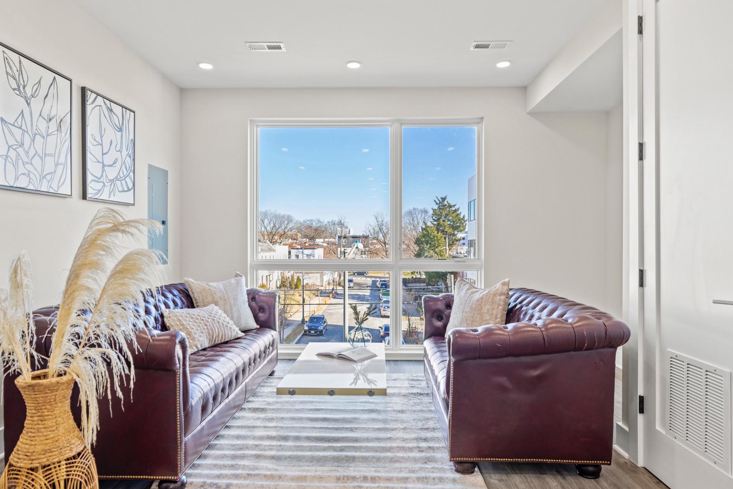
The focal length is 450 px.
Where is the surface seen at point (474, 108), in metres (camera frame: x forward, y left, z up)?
(4.58, -1.11, 1.39)

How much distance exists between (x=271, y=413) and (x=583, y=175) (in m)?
3.69

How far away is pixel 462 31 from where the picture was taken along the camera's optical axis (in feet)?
11.0

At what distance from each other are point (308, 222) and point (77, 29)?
8.18 ft

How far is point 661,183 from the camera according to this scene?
2.19 metres

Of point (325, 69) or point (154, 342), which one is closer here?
point (154, 342)

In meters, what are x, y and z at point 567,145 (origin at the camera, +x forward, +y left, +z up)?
(4.54, -2.04, 1.01)

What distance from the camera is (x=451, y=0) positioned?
116 inches

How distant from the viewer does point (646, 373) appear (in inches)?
88.9

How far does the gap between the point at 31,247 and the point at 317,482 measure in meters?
2.10

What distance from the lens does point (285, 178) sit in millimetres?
4769

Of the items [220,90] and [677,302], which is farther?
[220,90]

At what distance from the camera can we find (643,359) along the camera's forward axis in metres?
2.28

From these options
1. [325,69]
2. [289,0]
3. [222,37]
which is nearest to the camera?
[289,0]

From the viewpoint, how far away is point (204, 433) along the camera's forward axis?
232cm

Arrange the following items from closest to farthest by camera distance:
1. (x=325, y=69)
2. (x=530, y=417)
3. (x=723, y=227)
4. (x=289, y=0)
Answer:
(x=723, y=227), (x=530, y=417), (x=289, y=0), (x=325, y=69)

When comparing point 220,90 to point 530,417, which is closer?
point 530,417

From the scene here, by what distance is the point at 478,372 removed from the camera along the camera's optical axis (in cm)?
217

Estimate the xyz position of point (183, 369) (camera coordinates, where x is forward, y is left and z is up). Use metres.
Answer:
(2.05, 0.83, -0.57)

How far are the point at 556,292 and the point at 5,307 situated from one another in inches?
173

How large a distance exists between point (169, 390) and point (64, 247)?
154cm

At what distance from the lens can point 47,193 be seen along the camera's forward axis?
8.96ft

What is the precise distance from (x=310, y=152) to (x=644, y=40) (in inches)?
125
